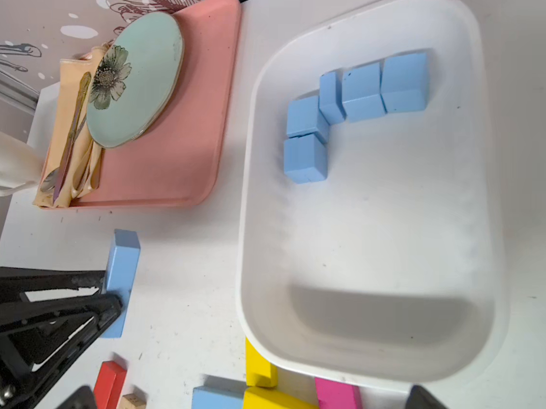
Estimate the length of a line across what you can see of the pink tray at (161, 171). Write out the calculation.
Actual size ≈ 25.9 cm
Edges: (136, 205), (240, 15)
Size in the image = √((240 − 136)² + (205 − 15)²) = 217 px
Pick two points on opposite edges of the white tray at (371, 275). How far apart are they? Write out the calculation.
Actual size ≈ 24.5 cm
Edges: (346, 15), (380, 387)
Size in the image = √((380 − 346)² + (387 − 15)²) = 374 px
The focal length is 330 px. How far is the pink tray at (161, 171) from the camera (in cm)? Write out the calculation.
Distance = focal length × actual size ÷ size in the image = 330 × 25.9 ÷ 217 = 39.4 cm
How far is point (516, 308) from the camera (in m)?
0.209
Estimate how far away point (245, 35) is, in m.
0.398
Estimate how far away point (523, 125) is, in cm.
23.0
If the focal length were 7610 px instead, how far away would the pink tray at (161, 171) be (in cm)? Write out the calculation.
Distance = focal length × actual size ÷ size in the image = 7610 × 25.9 ÷ 217 = 908.3 cm
